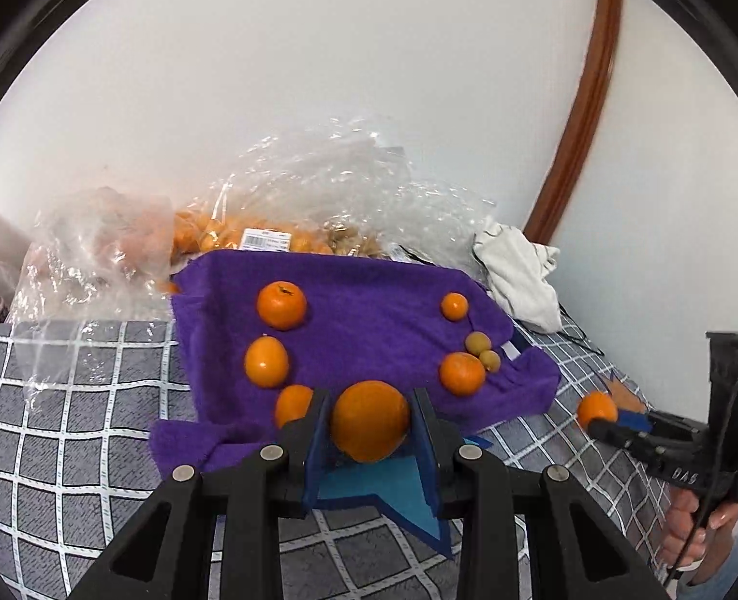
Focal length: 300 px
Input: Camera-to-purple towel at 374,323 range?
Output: It's 29.8 cm away.
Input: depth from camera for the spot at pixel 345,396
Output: The spot at pixel 345,396 sits about 11.0 cm away.
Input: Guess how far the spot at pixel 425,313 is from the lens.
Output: Roughly 34.8 cm.
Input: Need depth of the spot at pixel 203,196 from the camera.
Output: Roughly 31.6 cm from the viewpoint.
